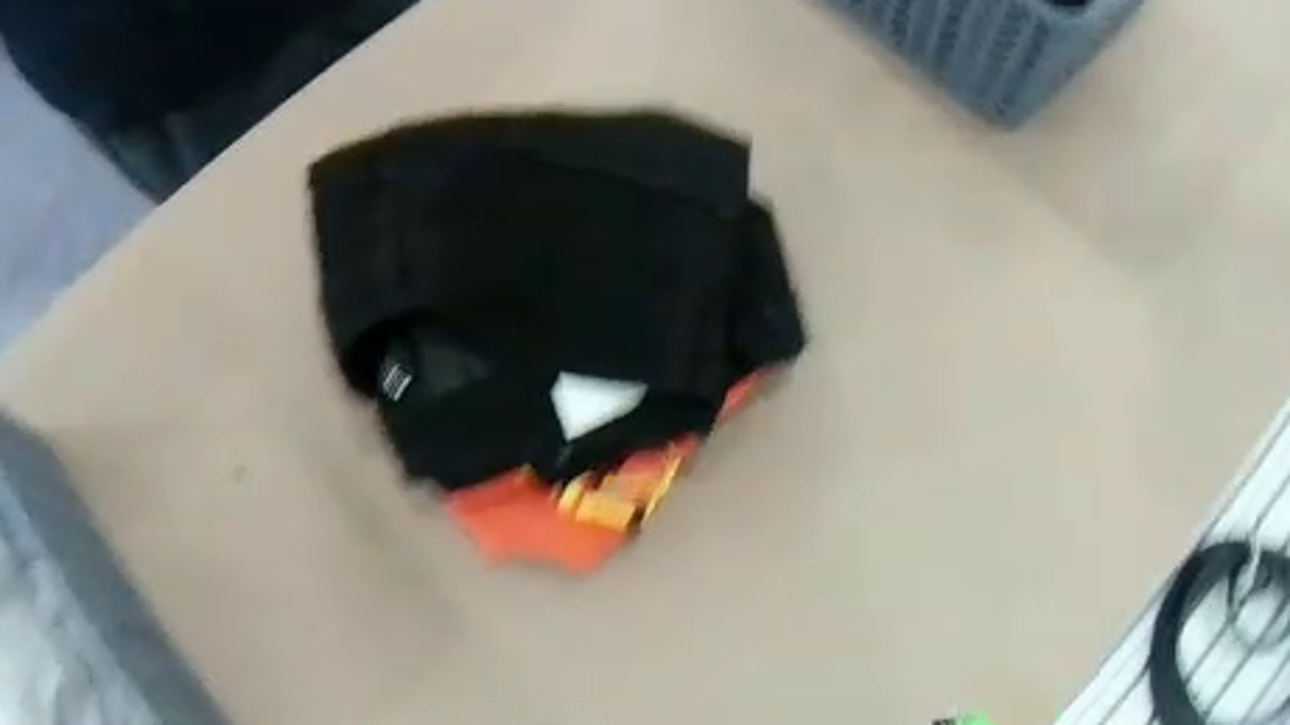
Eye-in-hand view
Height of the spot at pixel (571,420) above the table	8.0 centimetres
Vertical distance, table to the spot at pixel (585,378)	8.6 centimetres
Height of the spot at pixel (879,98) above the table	0.0 centimetres
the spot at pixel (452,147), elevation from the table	11.5 centimetres
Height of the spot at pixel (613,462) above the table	6.3 centimetres
